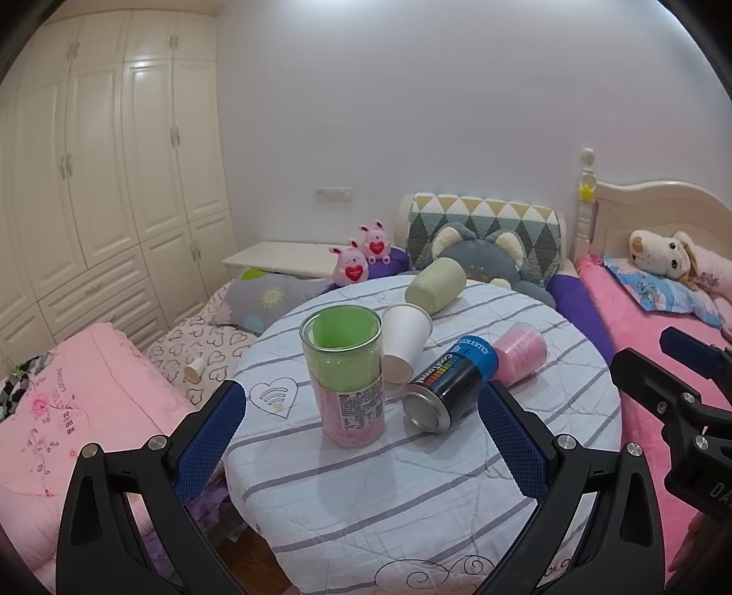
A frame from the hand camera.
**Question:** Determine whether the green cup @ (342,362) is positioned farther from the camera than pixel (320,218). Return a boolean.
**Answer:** False

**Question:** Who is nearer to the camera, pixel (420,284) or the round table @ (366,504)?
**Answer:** round table @ (366,504)

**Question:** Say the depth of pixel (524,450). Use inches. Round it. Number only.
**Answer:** 3

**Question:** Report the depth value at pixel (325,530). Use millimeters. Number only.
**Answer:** 179

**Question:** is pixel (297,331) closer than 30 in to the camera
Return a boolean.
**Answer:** True

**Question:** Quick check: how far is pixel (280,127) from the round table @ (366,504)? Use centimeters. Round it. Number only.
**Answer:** 181

